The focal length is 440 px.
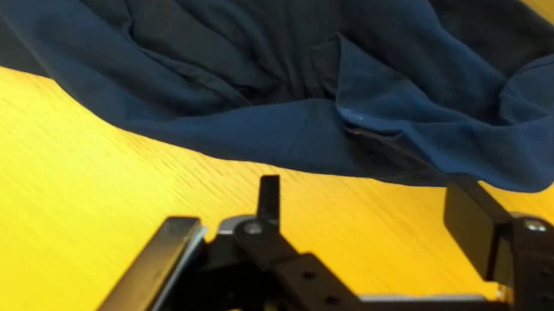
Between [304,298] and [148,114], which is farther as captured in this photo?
[148,114]

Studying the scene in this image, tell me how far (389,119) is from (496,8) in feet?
0.332

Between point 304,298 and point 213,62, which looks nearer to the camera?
point 304,298

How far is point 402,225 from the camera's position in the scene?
34.0 cm

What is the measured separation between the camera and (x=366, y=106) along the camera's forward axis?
0.291 m

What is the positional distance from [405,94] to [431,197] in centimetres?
8.9

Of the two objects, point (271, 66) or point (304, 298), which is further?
point (271, 66)

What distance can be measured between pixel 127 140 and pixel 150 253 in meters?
0.257

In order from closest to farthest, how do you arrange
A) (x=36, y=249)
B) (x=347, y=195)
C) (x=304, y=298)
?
(x=304, y=298), (x=347, y=195), (x=36, y=249)

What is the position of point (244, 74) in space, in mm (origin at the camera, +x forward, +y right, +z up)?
(316, -23, 57)

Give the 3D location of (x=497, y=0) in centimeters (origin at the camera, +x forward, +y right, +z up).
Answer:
(28.5, 14.4, 10.1)

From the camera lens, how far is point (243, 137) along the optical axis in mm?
283

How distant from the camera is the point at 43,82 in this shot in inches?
13.72

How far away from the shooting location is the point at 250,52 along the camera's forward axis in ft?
1.039

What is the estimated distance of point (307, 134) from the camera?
0.943 ft

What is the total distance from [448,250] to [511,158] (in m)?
0.101

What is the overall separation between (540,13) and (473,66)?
0.058 m

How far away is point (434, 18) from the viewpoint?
0.284 metres

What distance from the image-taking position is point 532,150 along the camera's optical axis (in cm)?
26.8

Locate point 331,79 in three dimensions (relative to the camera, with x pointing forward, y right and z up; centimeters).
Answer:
(30.3, 3.7, 5.2)

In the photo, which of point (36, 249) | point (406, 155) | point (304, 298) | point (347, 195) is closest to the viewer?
point (304, 298)

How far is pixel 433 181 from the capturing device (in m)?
0.299

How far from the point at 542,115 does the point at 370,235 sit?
0.484 ft
